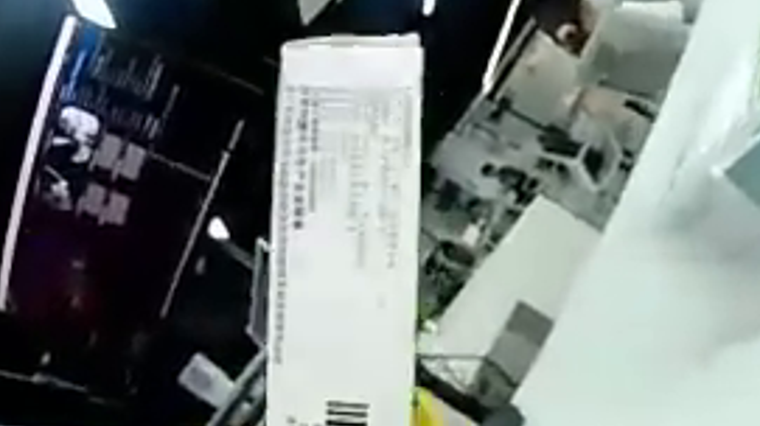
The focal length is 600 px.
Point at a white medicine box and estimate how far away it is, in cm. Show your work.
Location: (346, 292)
Edges: (268, 326), (413, 331)
Size in pixels = √((413 − 268)² + (331 − 326)²) = 145 px
True size ≈ 2.6 cm
Depth = focal length × true size / size in pixels = 600 × 2.6 / 145 = 10.8 cm
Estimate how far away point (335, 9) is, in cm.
410.8
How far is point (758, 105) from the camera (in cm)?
22.2
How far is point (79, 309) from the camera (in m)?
0.980
